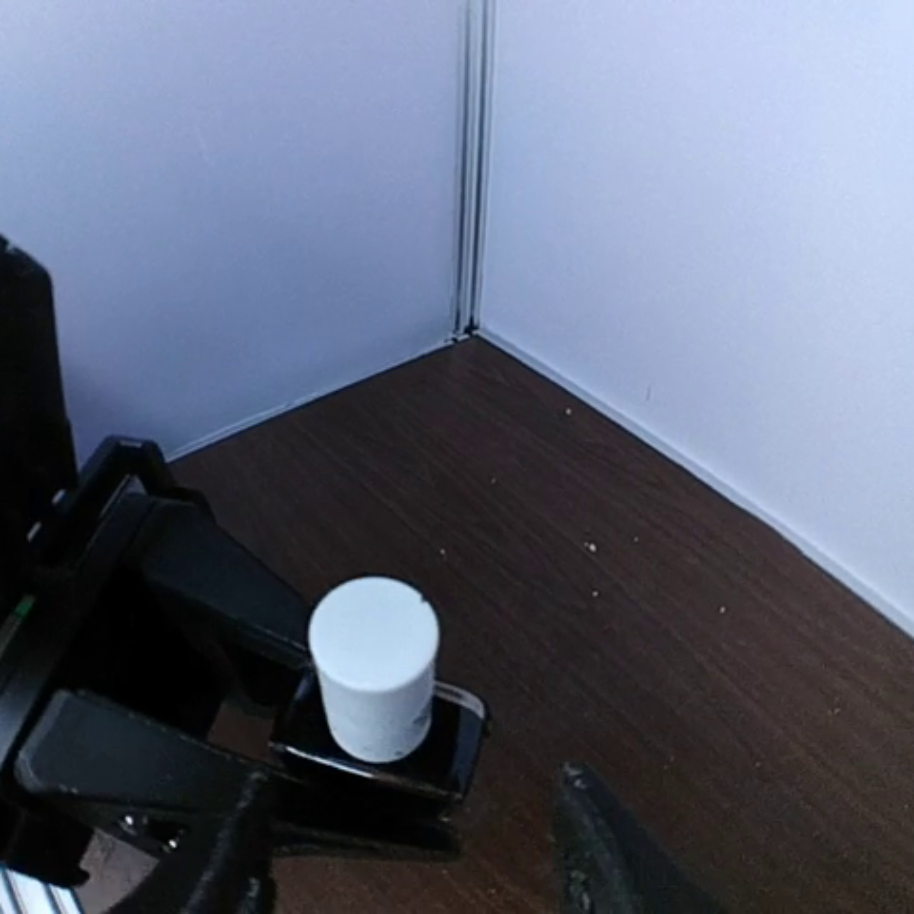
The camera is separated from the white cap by 3 inches.
